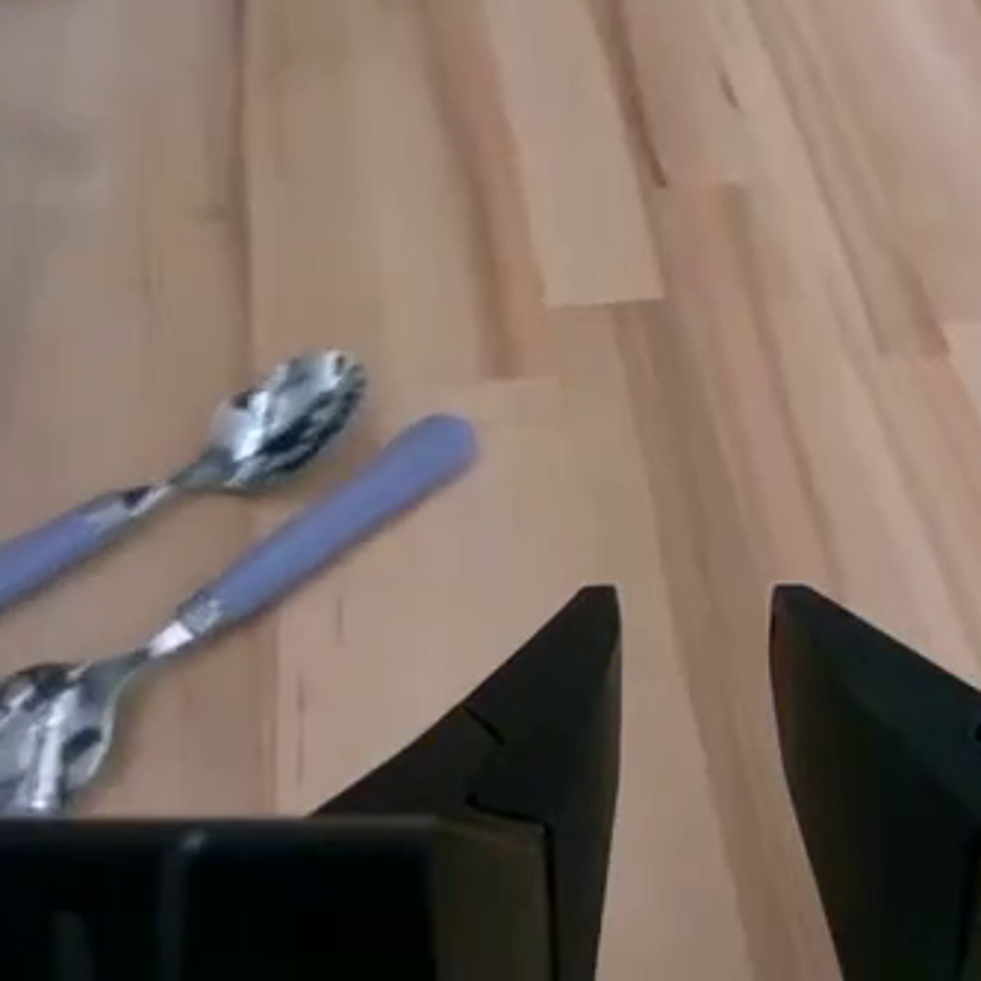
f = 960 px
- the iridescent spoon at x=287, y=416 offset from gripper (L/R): 4.1 in left
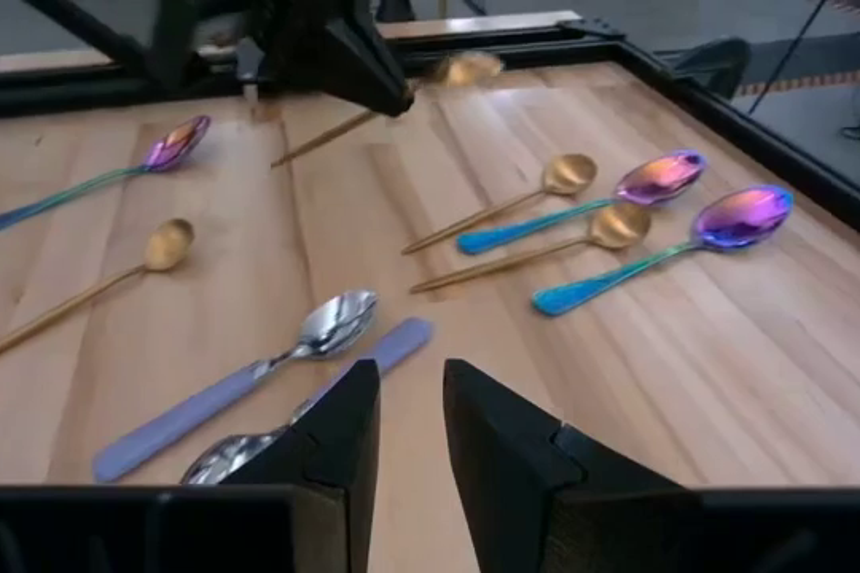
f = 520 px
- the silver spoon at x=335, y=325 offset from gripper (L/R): 1.2 in left
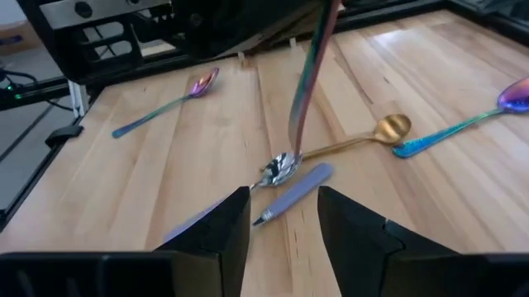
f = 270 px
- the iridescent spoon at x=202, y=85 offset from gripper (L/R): 4.5 in left
